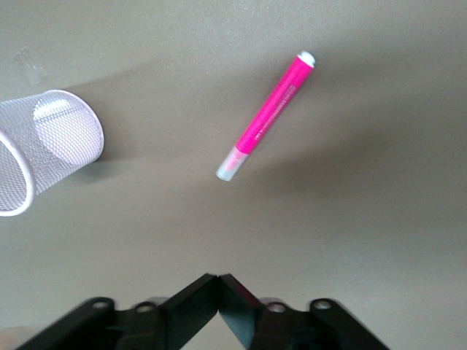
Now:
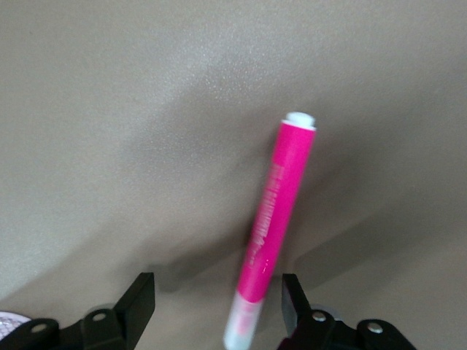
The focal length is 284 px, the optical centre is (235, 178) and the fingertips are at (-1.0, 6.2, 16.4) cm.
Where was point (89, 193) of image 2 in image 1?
[145, 36]
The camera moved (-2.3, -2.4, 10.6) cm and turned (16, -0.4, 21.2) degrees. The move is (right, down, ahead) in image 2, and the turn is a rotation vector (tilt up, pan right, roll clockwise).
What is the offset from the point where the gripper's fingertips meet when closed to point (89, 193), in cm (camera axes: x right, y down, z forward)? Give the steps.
Match in image 1: (145, 36)
Lens distortion: small
With the camera's turn undone = (145, 36) rotated by (-16, 0.4, -21.2) degrees = (126, 161)
Shift in x = 126 - 89 = 37 px
Pixels from centre = 126 - 235 = -109 px
Depth = (focal length × move right - pixels from centre × move ahead) / shift = (284 × (-2.3) - (-109) × 10.6) / 37 = (-653.2 - (-1155.4)) / 37 = 502.2 / 37 = 13.6 cm
Right of the camera = (x - centre x) × depth / focal length = (89 - 235) × 13.6 / 284 = -7.0 cm
Down from the camera = (y - centre y) × depth / focal length = (193 - 178) × 13.6 / 284 = 0.7 cm
From the fingertips = (right, down, depth) - fingertips = (-7.0, 0.7, 13.6) - (-1.0, 6.2, 16.4) = (-6.0, -5.5, -2.8) cm
Would the fingertips close on that exact spot? no
